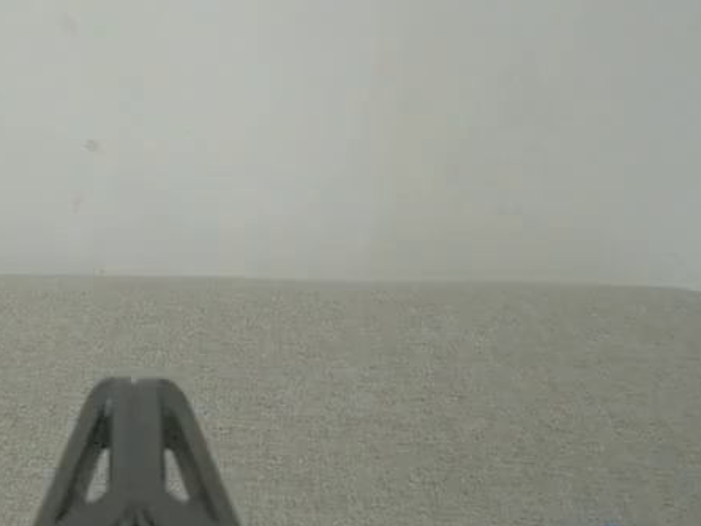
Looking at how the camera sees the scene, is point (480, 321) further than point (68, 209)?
No

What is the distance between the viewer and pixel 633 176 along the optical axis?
0.64 metres

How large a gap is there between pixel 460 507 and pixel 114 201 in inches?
15.68

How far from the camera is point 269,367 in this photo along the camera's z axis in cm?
38.8

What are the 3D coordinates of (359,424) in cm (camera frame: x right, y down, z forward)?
(0.3, 7.1, 35.2)

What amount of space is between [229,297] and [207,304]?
0.02 m

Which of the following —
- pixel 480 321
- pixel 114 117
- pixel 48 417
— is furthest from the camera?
pixel 114 117

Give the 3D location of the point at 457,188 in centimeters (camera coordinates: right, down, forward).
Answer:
(7.6, -5.5, 63.2)

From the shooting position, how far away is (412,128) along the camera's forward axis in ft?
1.99

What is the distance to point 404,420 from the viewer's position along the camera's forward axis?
0.36m

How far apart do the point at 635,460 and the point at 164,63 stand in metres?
0.39

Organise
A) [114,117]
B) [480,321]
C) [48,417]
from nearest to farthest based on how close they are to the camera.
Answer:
1. [48,417]
2. [480,321]
3. [114,117]

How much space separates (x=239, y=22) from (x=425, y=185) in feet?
0.61

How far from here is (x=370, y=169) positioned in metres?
0.62

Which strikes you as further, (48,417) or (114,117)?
(114,117)

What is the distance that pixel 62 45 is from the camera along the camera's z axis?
546mm

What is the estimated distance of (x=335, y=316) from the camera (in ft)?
1.47

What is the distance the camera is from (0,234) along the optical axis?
611mm

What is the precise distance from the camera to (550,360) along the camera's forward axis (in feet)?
1.40

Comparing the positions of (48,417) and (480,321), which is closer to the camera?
(48,417)

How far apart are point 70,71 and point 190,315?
0.791 ft

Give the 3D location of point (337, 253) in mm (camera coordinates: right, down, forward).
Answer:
(-12, -7, 649)

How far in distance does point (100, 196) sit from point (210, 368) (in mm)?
280
